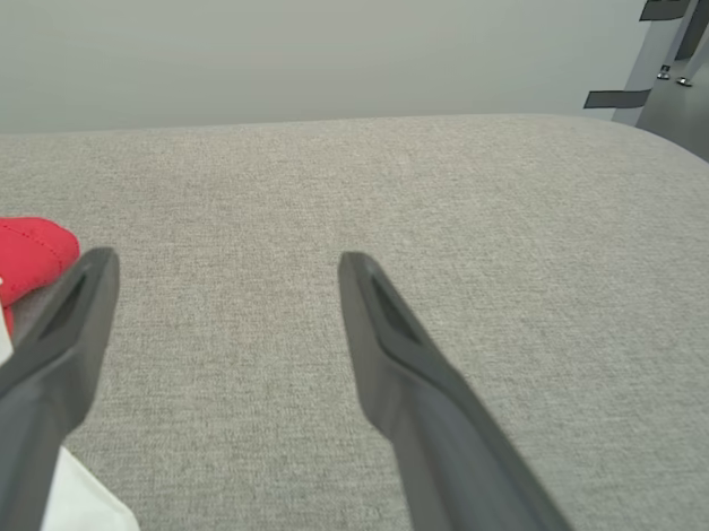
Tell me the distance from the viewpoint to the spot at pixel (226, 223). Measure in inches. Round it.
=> 11
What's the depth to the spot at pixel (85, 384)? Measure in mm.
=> 79
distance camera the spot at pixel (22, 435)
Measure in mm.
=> 63
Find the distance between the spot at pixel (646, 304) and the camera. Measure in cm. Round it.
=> 27
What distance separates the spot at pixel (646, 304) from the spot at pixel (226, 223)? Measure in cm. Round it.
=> 18
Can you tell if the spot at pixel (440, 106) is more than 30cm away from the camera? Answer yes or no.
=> Yes.
